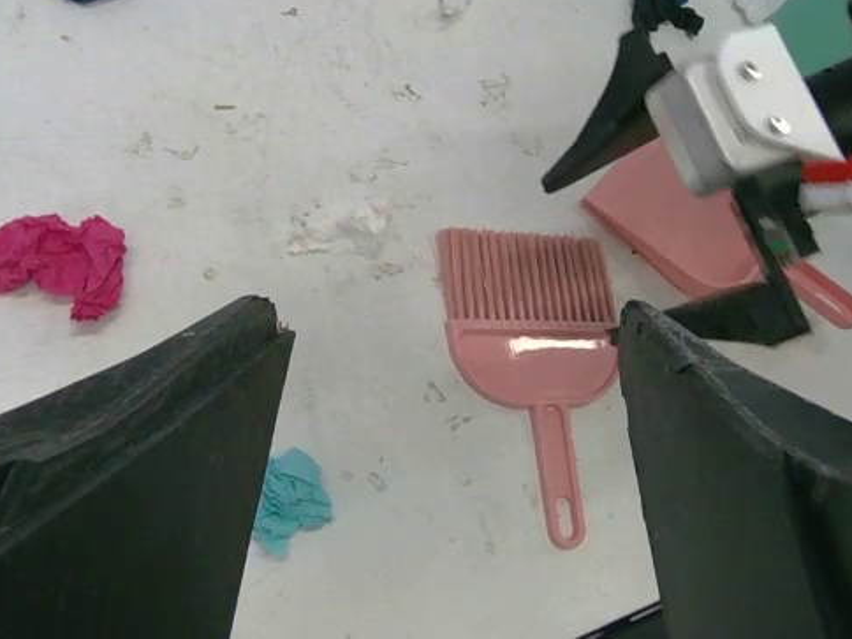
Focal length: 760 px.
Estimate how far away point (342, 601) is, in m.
0.375
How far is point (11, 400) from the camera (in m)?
0.357
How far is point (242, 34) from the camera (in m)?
0.493
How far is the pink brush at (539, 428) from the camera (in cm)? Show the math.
Actual size ~ 19.0 cm
Endpoints: (521, 234), (551, 541)
Size in the image = sqrt((551 - 521)**2 + (541 - 234)**2) = 308 px
Distance from the camera = focal length * actual size / size in the image = 760 * 19.0 / 308 = 46.9 cm
